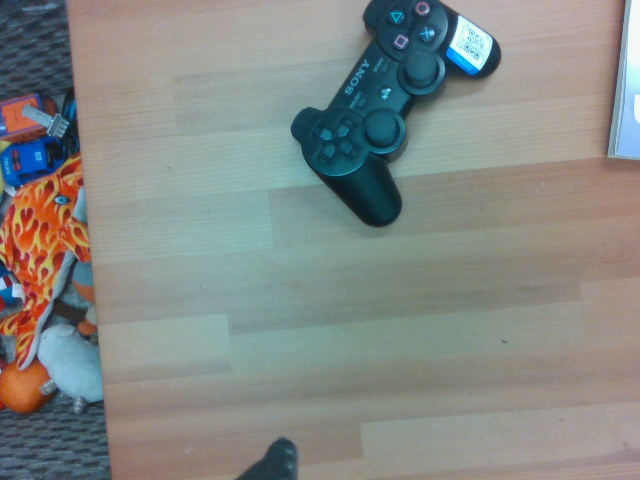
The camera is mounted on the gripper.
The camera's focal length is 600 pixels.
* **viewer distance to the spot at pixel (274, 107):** 439 millimetres
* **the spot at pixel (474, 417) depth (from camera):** 434 millimetres
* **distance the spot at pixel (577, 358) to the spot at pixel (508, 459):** 87 millimetres
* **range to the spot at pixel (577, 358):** 432 millimetres
